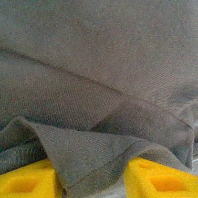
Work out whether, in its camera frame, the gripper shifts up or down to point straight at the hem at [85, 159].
up
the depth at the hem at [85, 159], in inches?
around 3.2 in
